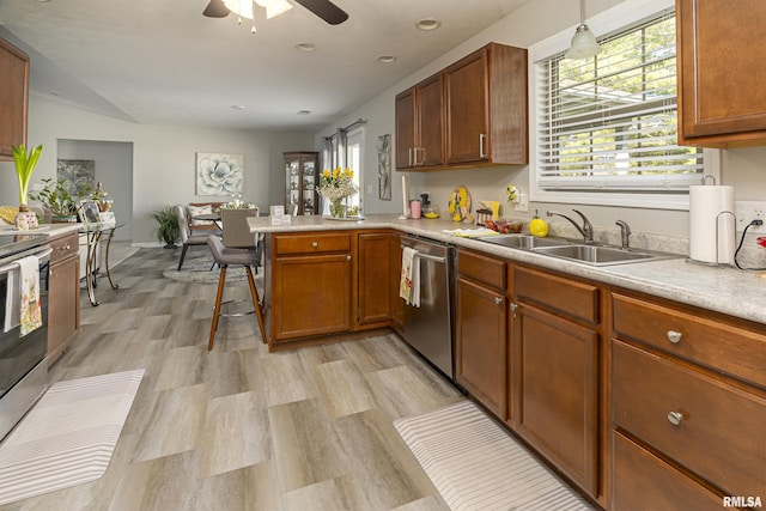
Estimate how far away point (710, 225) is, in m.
1.456
